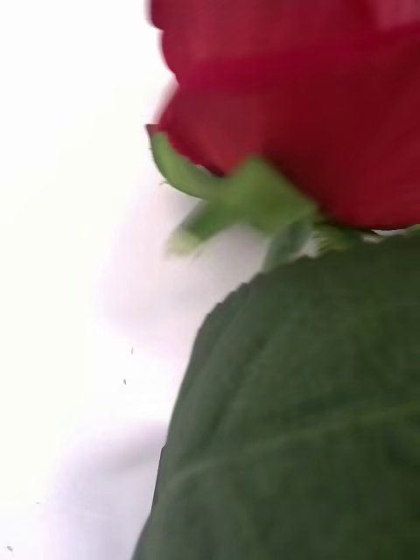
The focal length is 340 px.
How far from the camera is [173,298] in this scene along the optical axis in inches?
5.20

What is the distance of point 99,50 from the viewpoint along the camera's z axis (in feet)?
0.36

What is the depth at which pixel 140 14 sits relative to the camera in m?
0.11

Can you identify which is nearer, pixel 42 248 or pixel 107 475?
pixel 42 248

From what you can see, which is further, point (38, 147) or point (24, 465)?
point (24, 465)

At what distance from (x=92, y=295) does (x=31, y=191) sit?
41 millimetres

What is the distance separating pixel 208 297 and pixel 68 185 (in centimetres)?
6.4

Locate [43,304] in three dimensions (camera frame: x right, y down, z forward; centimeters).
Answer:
(-5.9, 0.9, 12.3)

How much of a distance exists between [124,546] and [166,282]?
0.400 feet

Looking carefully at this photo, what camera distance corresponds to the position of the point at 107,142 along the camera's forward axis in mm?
116

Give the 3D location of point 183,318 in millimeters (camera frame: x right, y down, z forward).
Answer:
(-10, 15, 134)

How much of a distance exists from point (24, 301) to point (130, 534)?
0.372 ft

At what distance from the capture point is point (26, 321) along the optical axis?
0.12 m

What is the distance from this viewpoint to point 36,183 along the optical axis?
11.4cm

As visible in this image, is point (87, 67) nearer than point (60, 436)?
Yes

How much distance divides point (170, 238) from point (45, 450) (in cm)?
9.7

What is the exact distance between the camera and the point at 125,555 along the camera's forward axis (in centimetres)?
15.2

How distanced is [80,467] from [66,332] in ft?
0.19

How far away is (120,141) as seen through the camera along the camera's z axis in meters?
0.12

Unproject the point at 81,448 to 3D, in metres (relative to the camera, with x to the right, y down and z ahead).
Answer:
(-0.051, 0.068, 0.137)

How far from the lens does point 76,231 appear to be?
0.12 m
